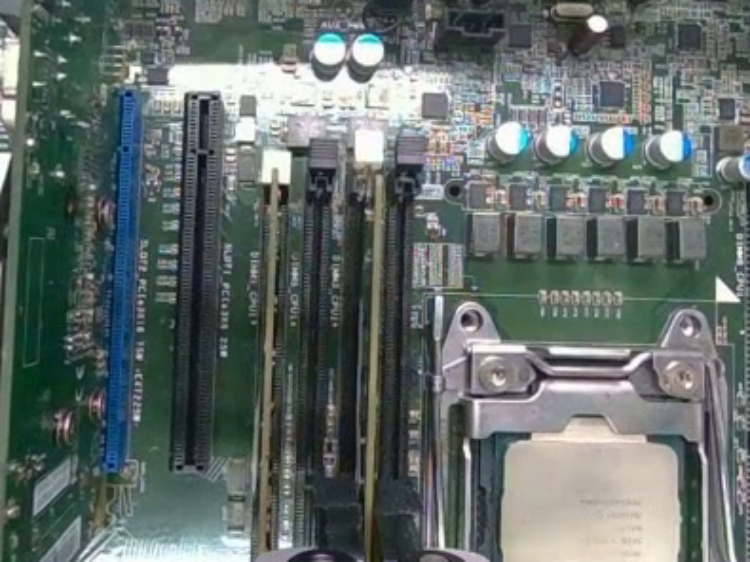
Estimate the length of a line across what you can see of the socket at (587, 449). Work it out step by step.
Physical size: about 7.2 cm
Opposite edges: (437, 445), (725, 453)
Size in the image = sqrt((725 - 437)^2 + (453 - 445)^2) = 288 px
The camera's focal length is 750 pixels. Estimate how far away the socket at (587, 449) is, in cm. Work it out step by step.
Distance from the camera = focal length * physical size / size in the image = 750 * 7.2 / 288 = 18.8 cm
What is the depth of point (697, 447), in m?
0.183
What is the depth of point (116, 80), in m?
0.172
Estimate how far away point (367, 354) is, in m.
0.177
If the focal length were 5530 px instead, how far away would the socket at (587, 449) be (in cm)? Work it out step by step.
Distance from the camera = focal length * physical size / size in the image = 5530 * 7.2 / 288 = 138.2 cm
